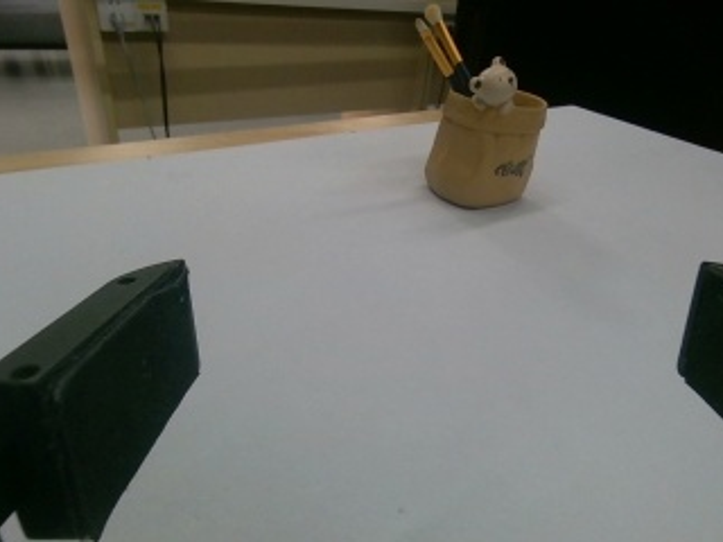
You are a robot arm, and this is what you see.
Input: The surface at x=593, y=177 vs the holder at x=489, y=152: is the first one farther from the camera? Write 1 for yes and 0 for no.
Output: 1
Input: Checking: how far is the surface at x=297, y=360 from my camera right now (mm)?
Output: Approx. 222 mm
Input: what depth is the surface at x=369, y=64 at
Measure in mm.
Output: Approx. 1869 mm
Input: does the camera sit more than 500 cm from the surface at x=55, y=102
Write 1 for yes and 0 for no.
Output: 0
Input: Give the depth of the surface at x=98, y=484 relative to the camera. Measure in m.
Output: Approx. 0.06 m
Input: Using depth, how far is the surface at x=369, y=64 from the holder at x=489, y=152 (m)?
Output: Approx. 1.68 m
